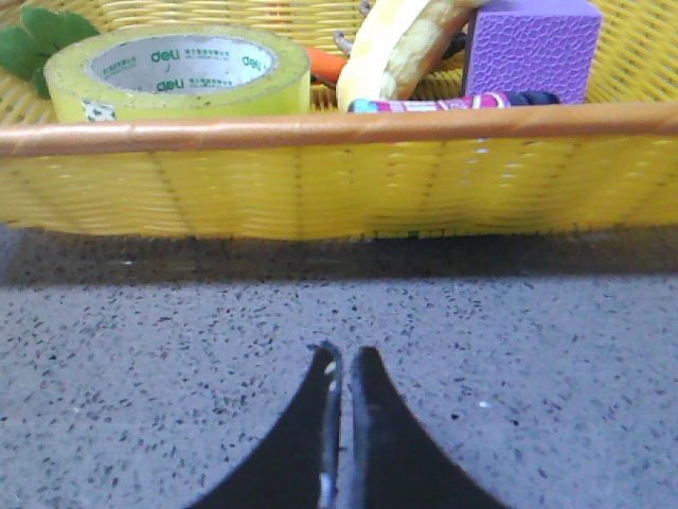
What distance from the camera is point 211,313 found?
0.615ft

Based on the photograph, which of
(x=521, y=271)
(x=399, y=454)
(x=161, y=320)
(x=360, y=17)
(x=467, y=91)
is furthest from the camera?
(x=360, y=17)

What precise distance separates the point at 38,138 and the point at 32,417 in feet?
0.265

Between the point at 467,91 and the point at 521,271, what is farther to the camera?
the point at 467,91

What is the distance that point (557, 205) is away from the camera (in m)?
0.193

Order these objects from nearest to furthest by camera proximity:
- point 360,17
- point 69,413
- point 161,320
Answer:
point 69,413 → point 161,320 → point 360,17

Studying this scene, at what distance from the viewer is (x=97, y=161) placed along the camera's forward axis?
0.158m

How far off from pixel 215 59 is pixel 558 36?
175 millimetres

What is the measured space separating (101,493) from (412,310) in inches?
4.38

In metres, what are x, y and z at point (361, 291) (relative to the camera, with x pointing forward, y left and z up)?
(0.198, -0.007, -0.018)

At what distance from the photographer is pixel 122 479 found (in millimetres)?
139

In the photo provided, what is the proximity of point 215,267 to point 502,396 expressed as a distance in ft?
0.381

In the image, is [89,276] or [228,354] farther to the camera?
[89,276]

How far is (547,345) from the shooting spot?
0.178 meters

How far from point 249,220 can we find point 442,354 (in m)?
0.085

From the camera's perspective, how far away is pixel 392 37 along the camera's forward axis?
28.3 cm

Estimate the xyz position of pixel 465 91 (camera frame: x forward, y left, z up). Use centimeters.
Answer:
(29.4, -6.9, 8.6)

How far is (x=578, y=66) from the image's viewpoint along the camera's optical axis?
27.3 cm

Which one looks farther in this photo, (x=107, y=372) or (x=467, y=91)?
(x=467, y=91)

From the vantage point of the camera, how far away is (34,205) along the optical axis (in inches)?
7.19

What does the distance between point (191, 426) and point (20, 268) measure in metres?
0.106

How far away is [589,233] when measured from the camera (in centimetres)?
22.8

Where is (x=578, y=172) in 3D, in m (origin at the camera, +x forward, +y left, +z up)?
(0.173, -0.078, 0.023)
